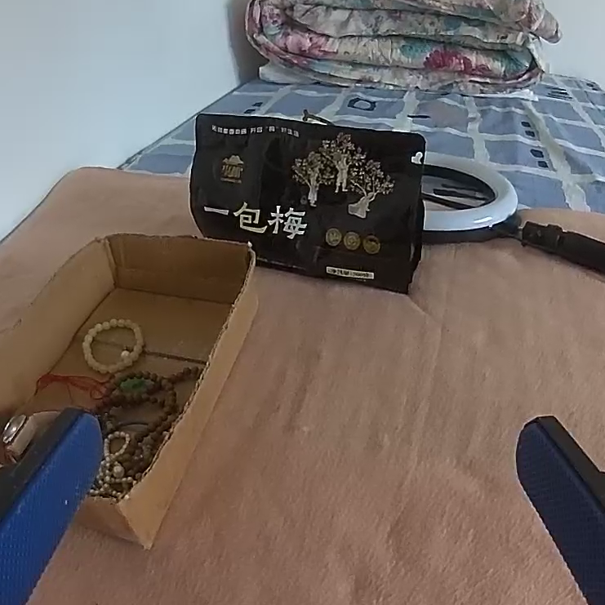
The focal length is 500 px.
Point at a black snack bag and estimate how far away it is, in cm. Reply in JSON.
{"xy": [325, 202], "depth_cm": 47.3}
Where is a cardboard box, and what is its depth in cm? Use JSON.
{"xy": [189, 290], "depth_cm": 46.9}
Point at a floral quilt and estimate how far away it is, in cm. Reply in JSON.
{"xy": [389, 20], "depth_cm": 106.6}
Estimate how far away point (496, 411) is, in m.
0.35
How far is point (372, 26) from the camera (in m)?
1.08
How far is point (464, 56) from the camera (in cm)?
106.8
